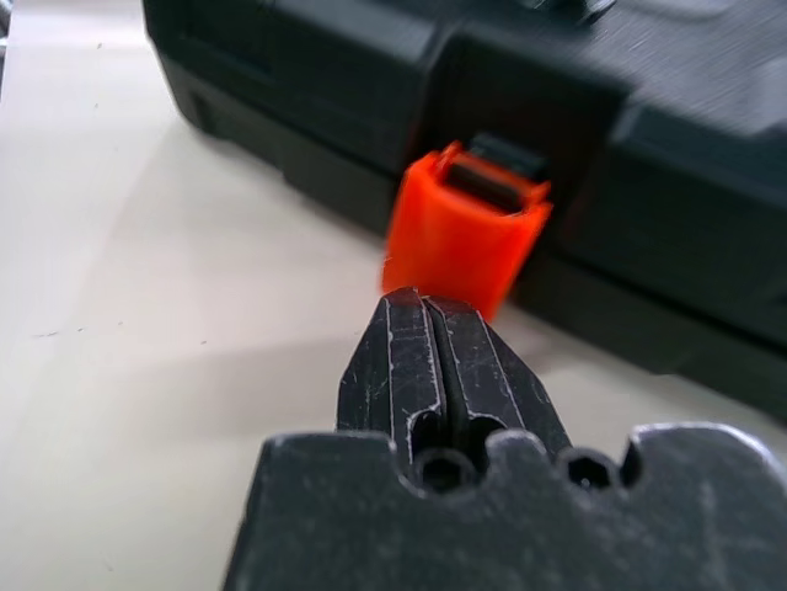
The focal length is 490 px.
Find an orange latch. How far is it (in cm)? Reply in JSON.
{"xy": [467, 228], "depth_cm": 10.0}
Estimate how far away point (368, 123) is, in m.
0.12
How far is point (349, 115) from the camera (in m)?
0.12
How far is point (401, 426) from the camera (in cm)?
6.0
